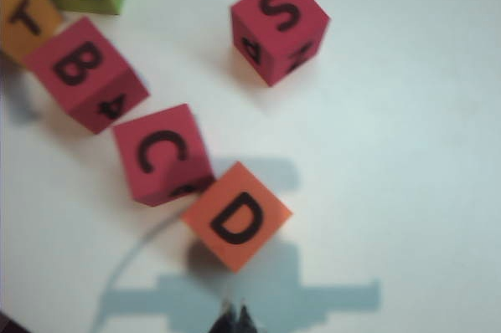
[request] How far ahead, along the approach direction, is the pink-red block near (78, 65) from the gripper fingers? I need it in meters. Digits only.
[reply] 0.183
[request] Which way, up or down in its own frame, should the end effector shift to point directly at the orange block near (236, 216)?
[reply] down
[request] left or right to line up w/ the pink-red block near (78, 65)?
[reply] left
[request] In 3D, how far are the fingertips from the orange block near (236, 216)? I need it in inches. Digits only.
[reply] 5.6
